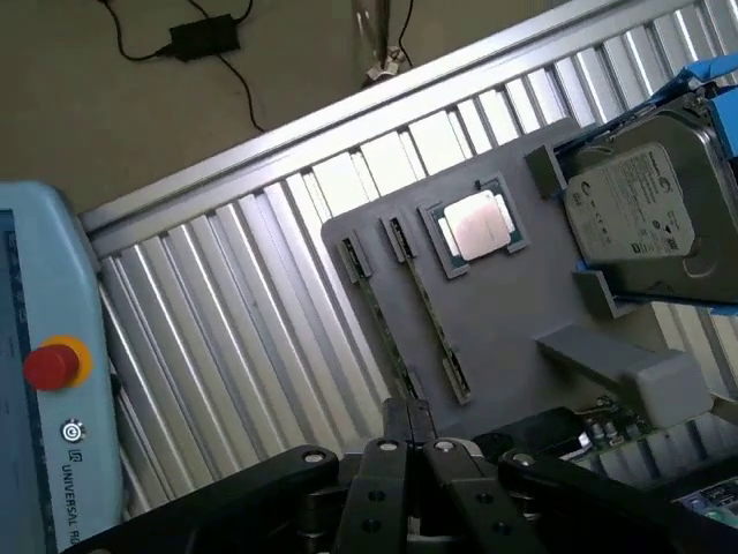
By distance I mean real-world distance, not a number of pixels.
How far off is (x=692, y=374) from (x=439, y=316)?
166 mm

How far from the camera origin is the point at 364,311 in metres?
0.345

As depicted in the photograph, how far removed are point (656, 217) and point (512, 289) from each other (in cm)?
11.7

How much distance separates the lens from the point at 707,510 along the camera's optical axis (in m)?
0.315

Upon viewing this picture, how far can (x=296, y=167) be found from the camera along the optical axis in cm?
34.3

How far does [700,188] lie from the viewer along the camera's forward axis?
203 mm

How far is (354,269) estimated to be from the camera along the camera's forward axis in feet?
1.032

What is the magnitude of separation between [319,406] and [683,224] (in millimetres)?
263

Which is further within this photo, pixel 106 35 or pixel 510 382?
pixel 106 35

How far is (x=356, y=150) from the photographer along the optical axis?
347mm

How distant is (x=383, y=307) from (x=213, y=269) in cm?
13.3

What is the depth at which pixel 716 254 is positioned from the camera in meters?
0.209

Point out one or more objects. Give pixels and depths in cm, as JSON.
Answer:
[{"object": "broader green card", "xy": [604, 431], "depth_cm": 27.8}, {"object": "red button", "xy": [52, 381], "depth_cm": 28.9}, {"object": "silver hard drive", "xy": [639, 214], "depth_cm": 24.9}, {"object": "grey holder", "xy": [507, 306], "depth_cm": 33.9}, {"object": "slatted metal counter", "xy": [230, 335], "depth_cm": 34.9}, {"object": "ram", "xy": [383, 328], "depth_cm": 33.5}]

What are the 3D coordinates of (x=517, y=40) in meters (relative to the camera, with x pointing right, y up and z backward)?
(0.111, 0.180, -0.336)

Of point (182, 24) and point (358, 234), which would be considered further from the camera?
point (182, 24)

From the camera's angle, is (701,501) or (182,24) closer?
(701,501)

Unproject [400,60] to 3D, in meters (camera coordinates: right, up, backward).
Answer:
(0.057, 0.385, -0.785)

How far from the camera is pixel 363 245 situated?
339mm
